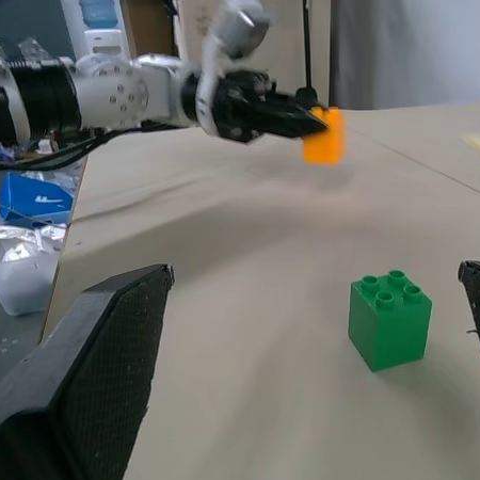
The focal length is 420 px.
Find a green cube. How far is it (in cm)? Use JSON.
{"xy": [390, 309], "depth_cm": 20.8}
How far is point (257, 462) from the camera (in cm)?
17.4
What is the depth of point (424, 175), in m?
0.478
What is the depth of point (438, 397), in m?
0.203
